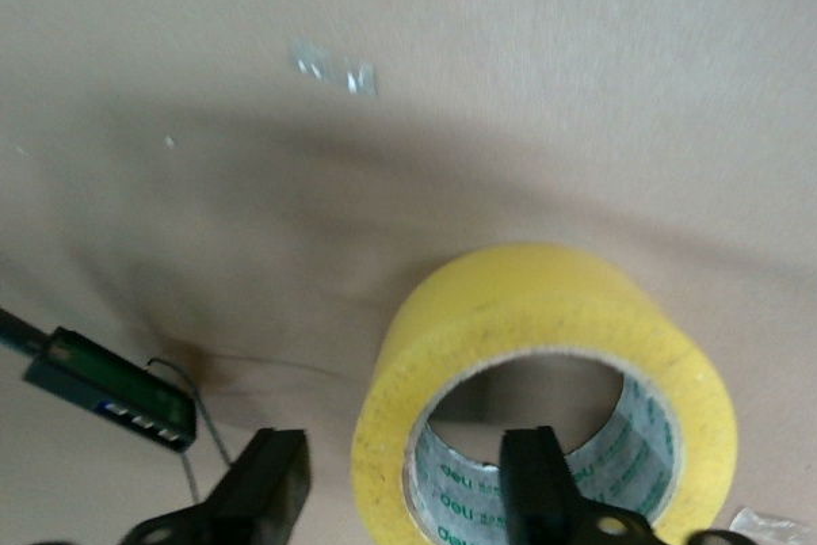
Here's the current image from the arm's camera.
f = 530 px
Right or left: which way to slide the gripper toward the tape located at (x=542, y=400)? right
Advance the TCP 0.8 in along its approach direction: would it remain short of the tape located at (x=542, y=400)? yes
